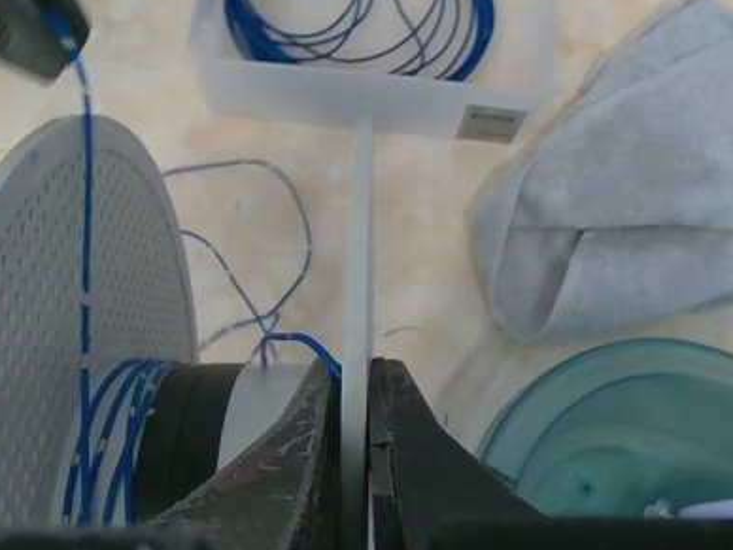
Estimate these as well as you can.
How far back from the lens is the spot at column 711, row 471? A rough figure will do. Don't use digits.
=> thirty-eight centimetres
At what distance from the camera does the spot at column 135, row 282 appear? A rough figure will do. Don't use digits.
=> twenty centimetres
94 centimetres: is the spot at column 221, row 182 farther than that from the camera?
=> no
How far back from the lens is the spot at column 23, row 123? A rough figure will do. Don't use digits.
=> forty-two centimetres
